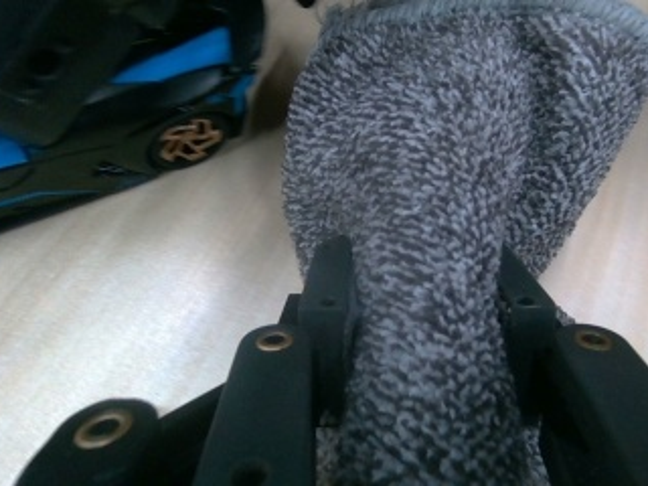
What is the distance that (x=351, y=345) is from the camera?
70mm

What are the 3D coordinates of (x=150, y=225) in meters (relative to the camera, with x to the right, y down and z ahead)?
(-0.046, -0.005, 0.123)

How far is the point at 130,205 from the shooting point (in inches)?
4.91

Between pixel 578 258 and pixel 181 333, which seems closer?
pixel 181 333

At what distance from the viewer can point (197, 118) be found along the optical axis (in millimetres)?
119

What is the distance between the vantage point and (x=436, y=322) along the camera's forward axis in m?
0.064

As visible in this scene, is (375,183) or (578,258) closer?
(375,183)

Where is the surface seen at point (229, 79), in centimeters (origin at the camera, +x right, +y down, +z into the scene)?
(-2.4, -4.3, 11.8)

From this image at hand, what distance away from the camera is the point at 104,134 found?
10.8 cm

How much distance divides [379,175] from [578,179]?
45 mm

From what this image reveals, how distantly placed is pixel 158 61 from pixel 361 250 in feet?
0.231

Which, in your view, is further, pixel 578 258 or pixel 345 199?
pixel 578 258

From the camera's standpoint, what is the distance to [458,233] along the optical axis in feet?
0.233

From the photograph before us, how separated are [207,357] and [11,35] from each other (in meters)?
0.075

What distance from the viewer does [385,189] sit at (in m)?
0.077

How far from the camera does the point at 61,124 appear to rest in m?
0.097

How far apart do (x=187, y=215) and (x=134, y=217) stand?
13 millimetres
